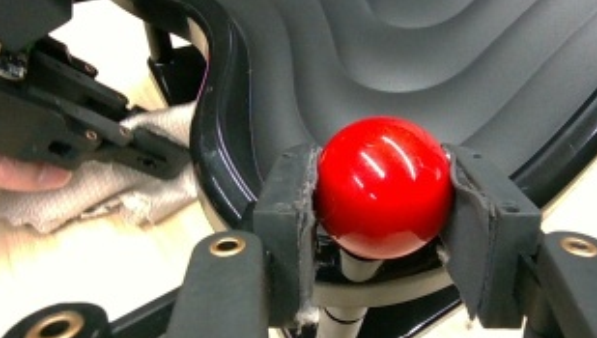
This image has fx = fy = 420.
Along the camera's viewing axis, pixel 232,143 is 6 inches out.
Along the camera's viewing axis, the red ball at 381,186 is 3 inches out.
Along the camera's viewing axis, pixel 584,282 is 2 inches out.
